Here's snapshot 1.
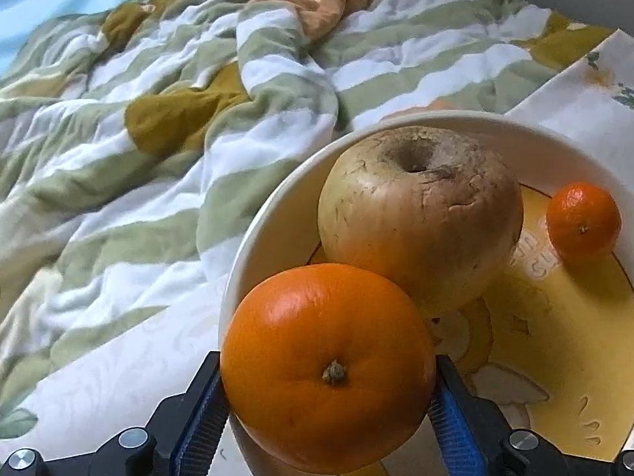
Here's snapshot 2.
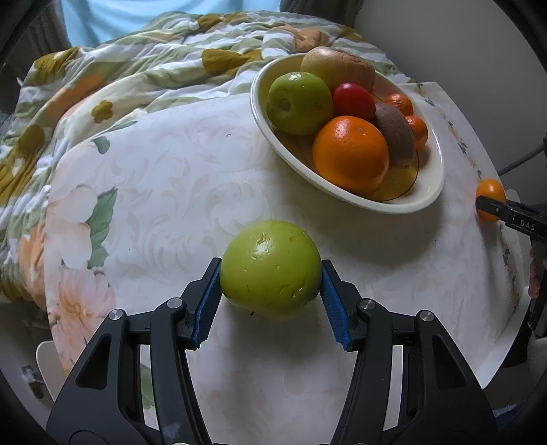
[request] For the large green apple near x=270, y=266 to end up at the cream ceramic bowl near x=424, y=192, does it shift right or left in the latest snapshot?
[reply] right
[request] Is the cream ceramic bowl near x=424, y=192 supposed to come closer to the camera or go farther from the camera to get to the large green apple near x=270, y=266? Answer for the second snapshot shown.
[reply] closer
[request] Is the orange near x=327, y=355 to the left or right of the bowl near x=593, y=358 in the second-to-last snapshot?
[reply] left
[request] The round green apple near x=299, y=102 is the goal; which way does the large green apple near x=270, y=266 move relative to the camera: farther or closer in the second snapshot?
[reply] farther
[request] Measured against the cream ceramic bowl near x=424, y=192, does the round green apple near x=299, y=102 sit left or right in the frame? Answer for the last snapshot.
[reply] left
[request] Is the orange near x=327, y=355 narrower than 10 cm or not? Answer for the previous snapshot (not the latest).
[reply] yes
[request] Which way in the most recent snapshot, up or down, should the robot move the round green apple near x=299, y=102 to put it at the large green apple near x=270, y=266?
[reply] down
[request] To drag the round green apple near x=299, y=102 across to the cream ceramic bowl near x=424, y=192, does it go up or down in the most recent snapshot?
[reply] down
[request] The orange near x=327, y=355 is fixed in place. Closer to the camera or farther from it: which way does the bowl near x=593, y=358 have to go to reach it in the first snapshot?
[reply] closer
